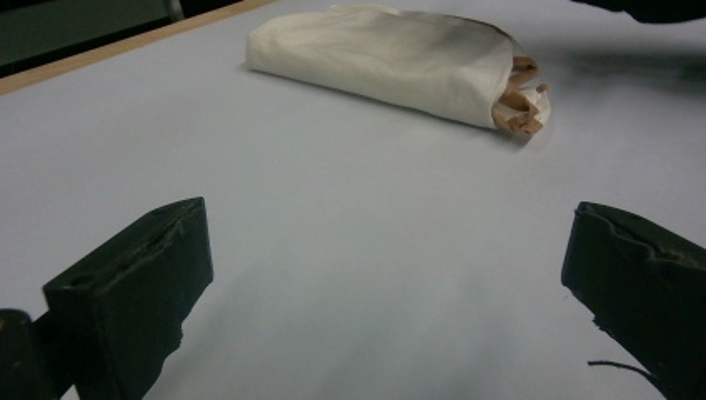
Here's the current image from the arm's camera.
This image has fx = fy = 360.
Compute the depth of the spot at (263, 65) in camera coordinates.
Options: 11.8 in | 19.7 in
11.8 in
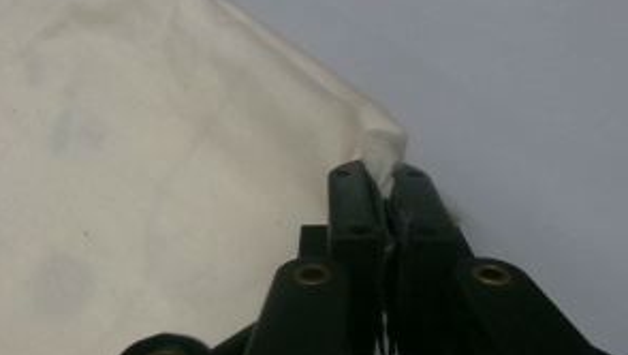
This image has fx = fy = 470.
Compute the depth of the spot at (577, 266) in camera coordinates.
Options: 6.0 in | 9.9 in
6.0 in
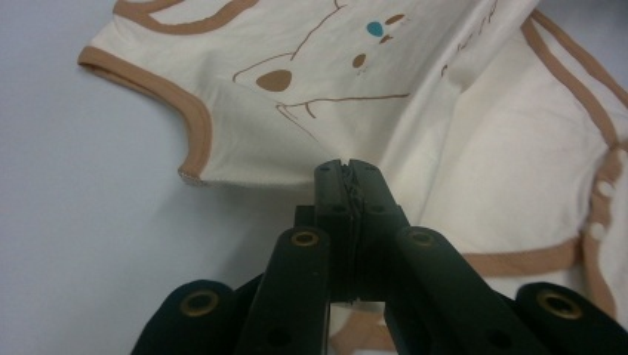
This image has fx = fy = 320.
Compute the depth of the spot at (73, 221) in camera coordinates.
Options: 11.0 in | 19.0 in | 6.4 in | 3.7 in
6.4 in
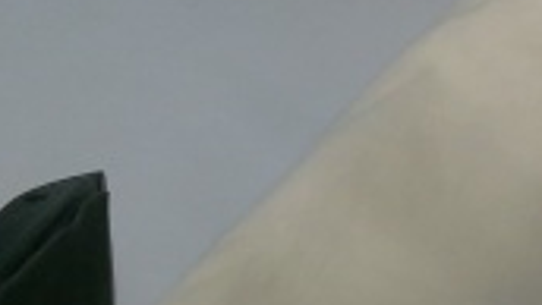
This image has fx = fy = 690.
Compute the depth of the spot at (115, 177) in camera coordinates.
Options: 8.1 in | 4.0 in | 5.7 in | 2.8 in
8.1 in
